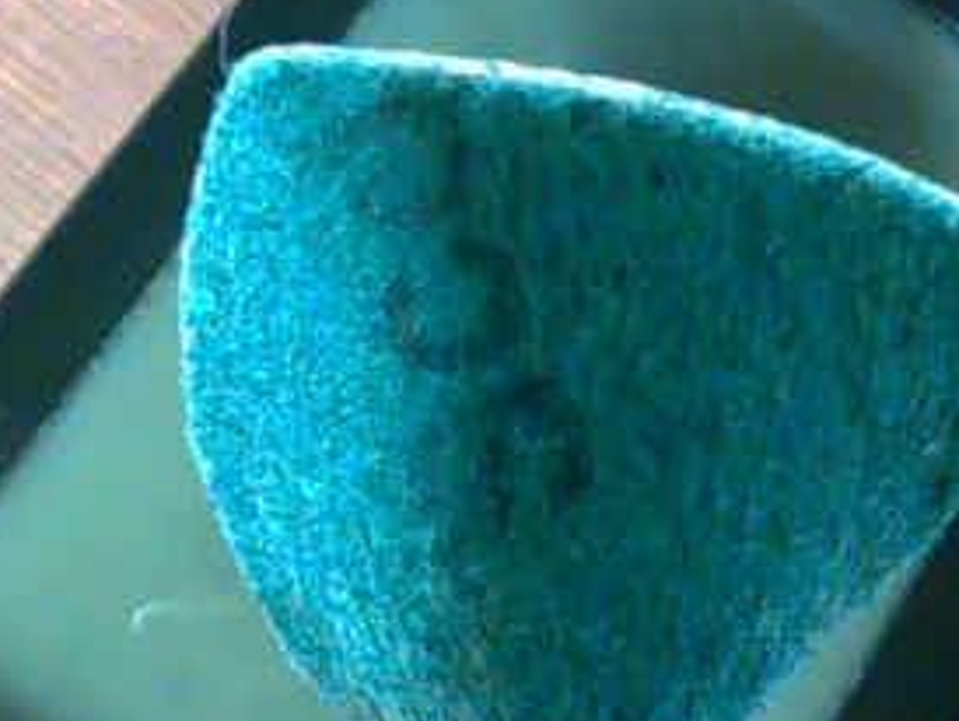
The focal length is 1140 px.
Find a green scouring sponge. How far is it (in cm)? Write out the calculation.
Location: (624, 358)
Edges: (226, 89), (813, 634)
Span in pixels = sqrt((813 - 226)**2 + (634 - 89)**2) = 801 px
Actual span ~ 5.2 cm
Depth = focal length * actual span / span in pixels = 1140 * 5.2 / 801 = 7.4 cm
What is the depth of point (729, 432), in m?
0.069
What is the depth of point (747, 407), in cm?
6.9
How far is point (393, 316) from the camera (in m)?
0.070
